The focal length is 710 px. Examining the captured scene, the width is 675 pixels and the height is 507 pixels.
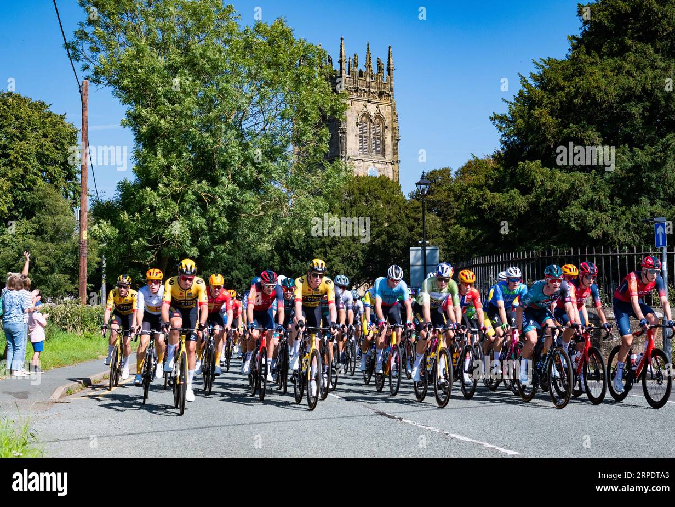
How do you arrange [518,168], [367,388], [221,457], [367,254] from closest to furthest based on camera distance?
[221,457]
[367,388]
[518,168]
[367,254]

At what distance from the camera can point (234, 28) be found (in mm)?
32616

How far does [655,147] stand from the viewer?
25.6m

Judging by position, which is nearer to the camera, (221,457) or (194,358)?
(221,457)

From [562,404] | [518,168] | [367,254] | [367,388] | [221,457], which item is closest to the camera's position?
[221,457]

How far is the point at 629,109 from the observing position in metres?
26.2

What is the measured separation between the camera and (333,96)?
3647cm

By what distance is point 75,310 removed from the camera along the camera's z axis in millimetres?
23321

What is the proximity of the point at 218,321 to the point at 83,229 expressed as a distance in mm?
14518

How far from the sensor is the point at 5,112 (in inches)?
1740

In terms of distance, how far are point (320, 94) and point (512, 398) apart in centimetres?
2573

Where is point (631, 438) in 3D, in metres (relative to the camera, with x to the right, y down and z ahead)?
(2.98, 1.88, 7.23)

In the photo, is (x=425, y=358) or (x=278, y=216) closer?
(x=425, y=358)

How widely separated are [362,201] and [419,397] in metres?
58.7

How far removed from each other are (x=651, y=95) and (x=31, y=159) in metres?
35.5

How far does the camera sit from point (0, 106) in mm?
44253

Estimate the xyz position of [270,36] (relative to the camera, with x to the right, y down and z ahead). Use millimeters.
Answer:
(-3323, -10820, 35672)

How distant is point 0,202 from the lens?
42.6m

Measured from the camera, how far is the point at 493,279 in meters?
20.3

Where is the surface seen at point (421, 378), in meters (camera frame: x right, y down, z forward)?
(1.29, 1.92, 10.97)

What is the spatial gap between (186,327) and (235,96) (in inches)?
818
